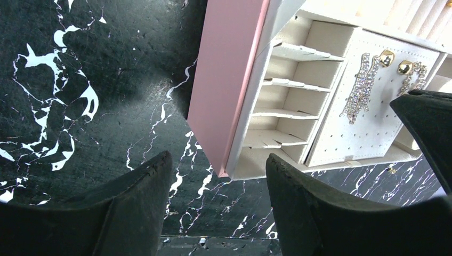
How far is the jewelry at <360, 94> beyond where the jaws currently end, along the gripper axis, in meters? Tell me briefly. 0.039 metres along the approach axis.
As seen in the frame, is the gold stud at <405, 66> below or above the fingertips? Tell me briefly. In the frame, the gold stud at <405, 66> is above the fingertips.
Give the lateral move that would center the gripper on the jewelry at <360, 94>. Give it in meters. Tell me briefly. Estimate: 0.099 metres right.
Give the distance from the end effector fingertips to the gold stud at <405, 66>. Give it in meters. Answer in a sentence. It's 0.154 metres.
